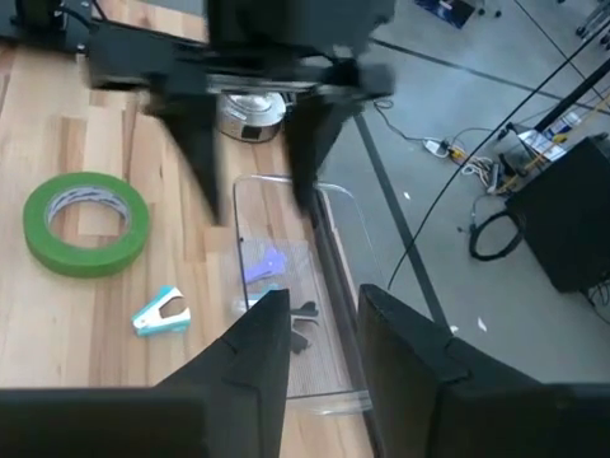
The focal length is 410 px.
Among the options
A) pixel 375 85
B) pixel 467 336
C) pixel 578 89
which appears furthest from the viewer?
pixel 578 89

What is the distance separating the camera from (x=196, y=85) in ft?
0.670

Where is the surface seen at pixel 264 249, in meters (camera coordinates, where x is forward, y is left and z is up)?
(0.522, 0.051, -0.027)

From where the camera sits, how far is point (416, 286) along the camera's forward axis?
181.3 centimetres

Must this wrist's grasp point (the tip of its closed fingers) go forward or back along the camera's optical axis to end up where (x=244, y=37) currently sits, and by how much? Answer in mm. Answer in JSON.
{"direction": "forward", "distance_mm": 103}

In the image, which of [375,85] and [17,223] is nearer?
[375,85]

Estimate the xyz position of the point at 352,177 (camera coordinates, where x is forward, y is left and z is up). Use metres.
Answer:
(2.066, -0.235, 0.256)

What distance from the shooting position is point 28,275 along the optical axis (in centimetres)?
38.6

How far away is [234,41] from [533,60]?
500.2 cm

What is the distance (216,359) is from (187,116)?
0.173m

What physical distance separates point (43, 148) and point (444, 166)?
2328mm

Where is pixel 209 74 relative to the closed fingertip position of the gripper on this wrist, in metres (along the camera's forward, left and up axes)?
(0.106, 0.057, 0.101)

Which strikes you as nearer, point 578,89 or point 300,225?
point 300,225

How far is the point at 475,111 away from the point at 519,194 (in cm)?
99.0

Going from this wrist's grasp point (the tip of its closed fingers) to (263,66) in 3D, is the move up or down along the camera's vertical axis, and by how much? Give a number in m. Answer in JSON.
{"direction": "up", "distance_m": 0.109}

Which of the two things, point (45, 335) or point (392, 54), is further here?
point (392, 54)

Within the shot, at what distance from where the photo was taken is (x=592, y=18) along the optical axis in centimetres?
492.4

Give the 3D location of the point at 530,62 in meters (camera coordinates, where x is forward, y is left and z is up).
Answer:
(4.215, -2.273, 1.674)

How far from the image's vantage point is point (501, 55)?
402.5cm

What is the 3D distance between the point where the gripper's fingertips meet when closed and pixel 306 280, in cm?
41.6

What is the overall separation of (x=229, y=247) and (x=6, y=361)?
24.8cm

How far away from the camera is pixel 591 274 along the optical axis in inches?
81.70

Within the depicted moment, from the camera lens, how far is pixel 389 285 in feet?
5.729

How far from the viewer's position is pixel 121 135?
529 mm

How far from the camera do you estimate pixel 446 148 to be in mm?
2584

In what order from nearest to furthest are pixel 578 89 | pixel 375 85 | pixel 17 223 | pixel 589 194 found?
pixel 375 85 → pixel 17 223 → pixel 589 194 → pixel 578 89

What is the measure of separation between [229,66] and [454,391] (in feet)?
0.674
